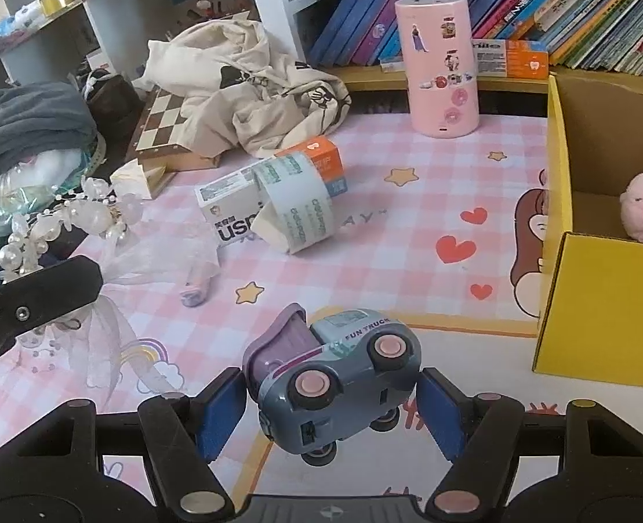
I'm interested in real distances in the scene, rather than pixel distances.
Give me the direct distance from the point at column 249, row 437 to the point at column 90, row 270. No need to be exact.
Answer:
174 millimetres
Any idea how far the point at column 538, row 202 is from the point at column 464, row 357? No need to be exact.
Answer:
189 millimetres
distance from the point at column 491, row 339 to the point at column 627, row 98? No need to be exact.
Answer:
239 millimetres
